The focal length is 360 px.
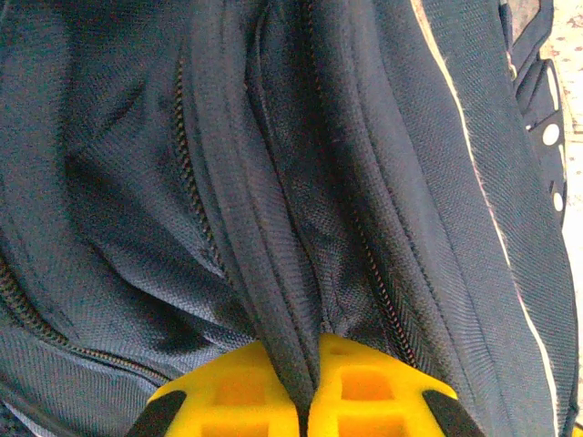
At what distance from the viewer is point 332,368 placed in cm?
7.1

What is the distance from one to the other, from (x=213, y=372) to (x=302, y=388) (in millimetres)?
19

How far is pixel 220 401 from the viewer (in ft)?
0.20

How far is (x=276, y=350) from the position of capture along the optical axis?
0.226ft

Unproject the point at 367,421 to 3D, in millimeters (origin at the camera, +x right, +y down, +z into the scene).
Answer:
(12, 33, 58)

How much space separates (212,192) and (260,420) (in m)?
0.04

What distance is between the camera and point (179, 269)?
9.0 cm

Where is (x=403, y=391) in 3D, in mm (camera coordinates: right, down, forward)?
(19, 30, 62)

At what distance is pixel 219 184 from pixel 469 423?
0.183 feet

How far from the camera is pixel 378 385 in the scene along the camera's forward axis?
0.223ft

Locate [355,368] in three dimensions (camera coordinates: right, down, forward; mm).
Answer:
(12, 30, 71)

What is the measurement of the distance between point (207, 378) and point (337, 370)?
0.083 feet

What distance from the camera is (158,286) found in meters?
0.09

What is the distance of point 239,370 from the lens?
7.1cm

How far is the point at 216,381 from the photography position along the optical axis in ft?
0.22

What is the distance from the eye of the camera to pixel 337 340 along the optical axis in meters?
0.08
